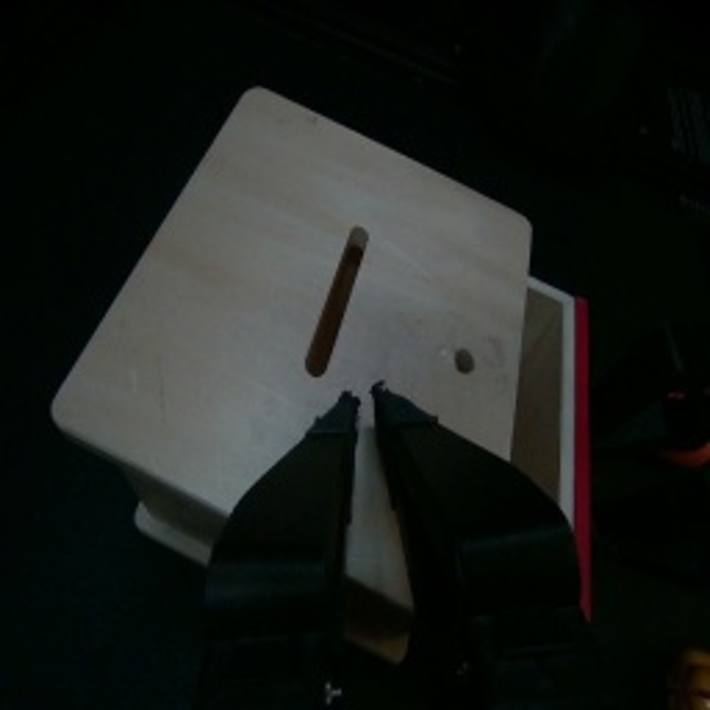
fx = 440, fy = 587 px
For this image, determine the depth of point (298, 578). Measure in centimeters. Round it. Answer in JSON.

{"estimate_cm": 7}

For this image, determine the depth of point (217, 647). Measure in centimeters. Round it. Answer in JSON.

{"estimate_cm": 7}

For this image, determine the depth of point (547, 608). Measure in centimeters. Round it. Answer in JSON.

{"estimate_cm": 7}

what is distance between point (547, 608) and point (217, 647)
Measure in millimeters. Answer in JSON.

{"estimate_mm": 54}

